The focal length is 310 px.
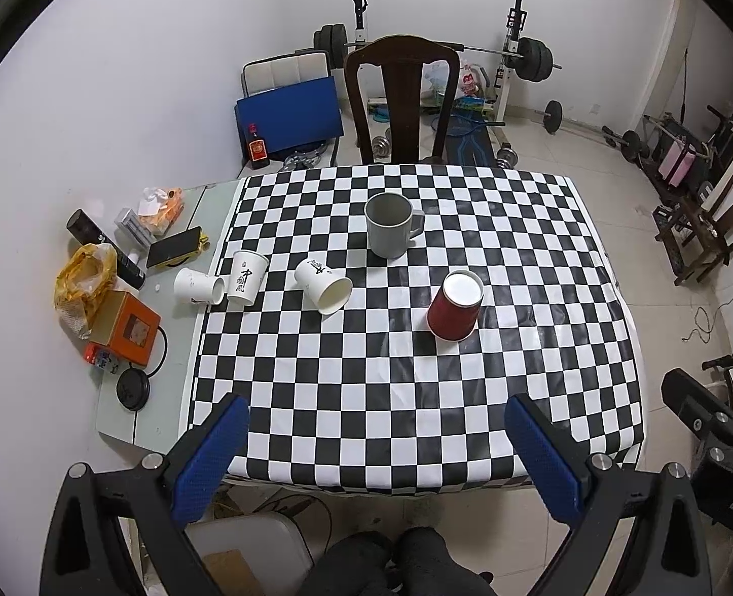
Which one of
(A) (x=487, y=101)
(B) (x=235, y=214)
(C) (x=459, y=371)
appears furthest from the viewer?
(A) (x=487, y=101)

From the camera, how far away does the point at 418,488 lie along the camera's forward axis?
401 mm

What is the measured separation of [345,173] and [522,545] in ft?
4.504

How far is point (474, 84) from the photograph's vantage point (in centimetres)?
159.9

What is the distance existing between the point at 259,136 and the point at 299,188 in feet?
2.328

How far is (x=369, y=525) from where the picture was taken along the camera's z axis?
87.3cm

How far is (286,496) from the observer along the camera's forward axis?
0.918 meters

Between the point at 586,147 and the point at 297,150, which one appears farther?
the point at 586,147

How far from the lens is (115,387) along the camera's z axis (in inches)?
19.06

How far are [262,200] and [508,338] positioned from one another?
0.604 metres

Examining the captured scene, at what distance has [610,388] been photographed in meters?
0.420

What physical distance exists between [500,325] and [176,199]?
0.795m

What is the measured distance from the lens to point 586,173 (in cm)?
172.1

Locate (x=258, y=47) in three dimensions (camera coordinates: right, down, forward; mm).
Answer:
(-550, -1257, 1117)

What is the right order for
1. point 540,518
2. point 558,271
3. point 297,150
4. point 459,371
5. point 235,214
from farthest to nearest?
point 297,150 > point 540,518 > point 235,214 > point 558,271 > point 459,371

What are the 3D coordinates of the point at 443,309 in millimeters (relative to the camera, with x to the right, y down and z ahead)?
(111, 17, 441)

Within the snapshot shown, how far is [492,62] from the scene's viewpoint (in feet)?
5.406

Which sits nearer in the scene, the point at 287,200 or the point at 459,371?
the point at 459,371

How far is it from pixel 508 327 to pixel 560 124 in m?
2.600

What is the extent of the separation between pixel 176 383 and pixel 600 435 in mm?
770

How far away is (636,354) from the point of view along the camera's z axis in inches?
17.08

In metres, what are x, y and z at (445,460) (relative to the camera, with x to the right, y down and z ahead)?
(0.116, 0.239, 0.404)

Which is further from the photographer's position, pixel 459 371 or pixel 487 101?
pixel 487 101
